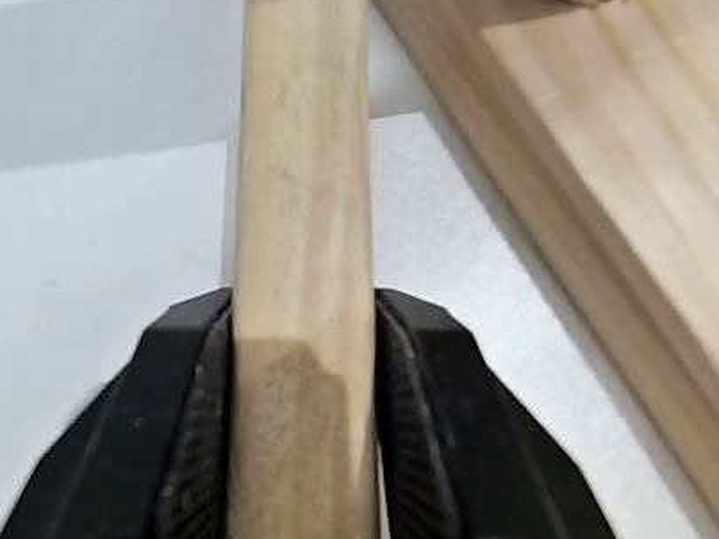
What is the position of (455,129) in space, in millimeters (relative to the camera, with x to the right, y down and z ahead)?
(21, -31, 123)

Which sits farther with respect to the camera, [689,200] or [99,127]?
[99,127]

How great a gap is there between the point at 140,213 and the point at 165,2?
5.1cm

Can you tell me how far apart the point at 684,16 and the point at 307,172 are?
0.070m

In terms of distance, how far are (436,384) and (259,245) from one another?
0.036 metres

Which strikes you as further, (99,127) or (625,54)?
(99,127)

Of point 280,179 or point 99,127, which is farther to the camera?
point 99,127

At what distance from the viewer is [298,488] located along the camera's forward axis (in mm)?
74

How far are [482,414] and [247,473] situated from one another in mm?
34

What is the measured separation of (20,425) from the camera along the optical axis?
10.7 centimetres

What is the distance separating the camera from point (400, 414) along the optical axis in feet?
0.243

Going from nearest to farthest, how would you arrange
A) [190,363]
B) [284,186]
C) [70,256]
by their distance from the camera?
1. [190,363]
2. [284,186]
3. [70,256]

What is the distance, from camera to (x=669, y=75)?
98mm

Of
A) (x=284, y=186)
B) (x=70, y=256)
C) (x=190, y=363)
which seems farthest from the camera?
(x=70, y=256)

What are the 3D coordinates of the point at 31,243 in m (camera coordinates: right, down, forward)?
(-0.073, -0.006, 0.114)

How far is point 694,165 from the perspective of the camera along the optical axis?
94mm

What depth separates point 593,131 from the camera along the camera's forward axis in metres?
0.095

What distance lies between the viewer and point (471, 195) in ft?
0.391

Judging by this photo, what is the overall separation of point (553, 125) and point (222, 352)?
6.6 centimetres

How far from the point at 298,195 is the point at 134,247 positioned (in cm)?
4.7

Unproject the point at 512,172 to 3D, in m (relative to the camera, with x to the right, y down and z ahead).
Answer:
(0.030, -0.019, 0.110)

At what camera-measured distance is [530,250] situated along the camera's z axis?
11.7 centimetres

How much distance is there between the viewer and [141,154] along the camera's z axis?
0.119 meters
